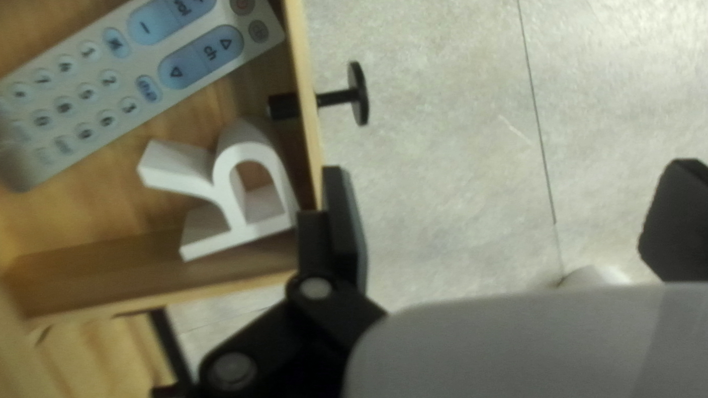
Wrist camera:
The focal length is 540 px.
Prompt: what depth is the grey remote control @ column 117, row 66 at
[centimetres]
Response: about 22.7 centimetres

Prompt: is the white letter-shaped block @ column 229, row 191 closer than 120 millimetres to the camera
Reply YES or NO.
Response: NO

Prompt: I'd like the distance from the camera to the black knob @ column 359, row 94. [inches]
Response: about 9.8 inches

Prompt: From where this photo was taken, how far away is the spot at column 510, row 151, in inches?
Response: about 15.4 inches

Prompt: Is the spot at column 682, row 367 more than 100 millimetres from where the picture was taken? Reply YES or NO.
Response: NO

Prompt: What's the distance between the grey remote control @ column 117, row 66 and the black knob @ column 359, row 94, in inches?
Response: about 4.3 inches

